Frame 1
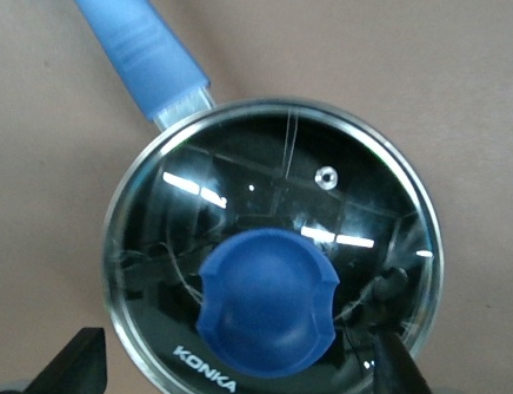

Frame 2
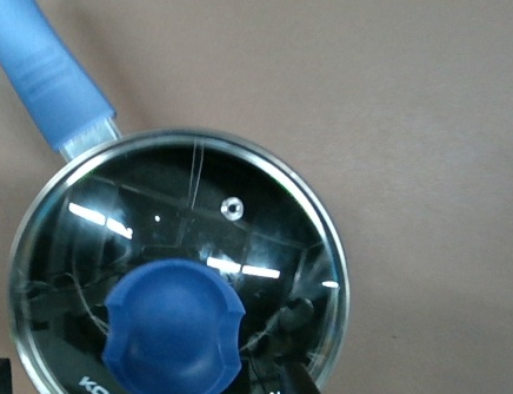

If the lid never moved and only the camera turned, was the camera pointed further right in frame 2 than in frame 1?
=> yes
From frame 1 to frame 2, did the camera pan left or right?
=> right
